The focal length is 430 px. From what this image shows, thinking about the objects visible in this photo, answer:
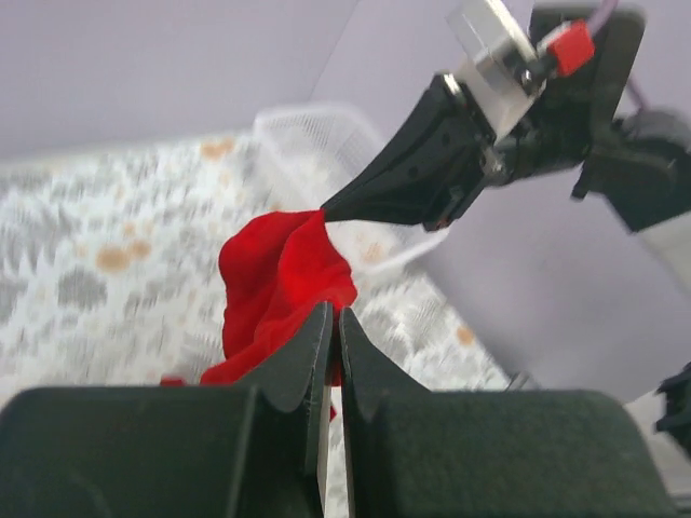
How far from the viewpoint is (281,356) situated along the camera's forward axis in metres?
0.095

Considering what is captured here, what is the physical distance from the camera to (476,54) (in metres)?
0.230

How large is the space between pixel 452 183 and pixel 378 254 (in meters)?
0.580

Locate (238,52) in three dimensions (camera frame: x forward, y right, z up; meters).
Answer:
(0.718, -0.169, 0.360)

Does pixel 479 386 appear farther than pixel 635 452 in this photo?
Yes

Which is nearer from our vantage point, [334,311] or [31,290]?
[334,311]

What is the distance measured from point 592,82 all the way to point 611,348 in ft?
1.915

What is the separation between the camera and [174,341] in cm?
58.8

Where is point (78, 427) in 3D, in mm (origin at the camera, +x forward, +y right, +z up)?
(32, -20, -12)

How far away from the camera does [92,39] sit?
54.2cm

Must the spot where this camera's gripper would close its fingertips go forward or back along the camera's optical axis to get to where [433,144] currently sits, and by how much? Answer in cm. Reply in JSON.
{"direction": "forward", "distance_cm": 13.3}

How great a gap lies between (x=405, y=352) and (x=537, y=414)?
2.477 ft

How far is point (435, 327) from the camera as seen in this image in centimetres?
83.5

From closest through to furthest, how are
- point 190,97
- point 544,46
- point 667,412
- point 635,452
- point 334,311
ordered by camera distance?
1. point 635,452
2. point 334,311
3. point 544,46
4. point 667,412
5. point 190,97

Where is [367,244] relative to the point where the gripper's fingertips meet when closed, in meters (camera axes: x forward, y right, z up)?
(0.730, 0.065, 0.056)

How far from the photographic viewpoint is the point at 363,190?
31.4cm

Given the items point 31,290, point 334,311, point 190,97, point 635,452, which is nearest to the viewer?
point 635,452

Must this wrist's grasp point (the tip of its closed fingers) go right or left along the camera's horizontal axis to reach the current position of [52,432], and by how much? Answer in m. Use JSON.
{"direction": "left", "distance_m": 0.020}

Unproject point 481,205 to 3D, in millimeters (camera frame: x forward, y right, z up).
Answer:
(773, 263, 105)

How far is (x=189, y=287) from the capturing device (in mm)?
645

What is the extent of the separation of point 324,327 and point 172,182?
2.320ft

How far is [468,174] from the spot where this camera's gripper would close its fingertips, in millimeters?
183

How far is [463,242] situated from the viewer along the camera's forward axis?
819 millimetres

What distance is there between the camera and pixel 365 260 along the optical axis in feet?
2.786

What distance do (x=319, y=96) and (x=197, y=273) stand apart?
50.2cm

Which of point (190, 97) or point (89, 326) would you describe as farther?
point (190, 97)

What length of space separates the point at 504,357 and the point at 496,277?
0.173 metres
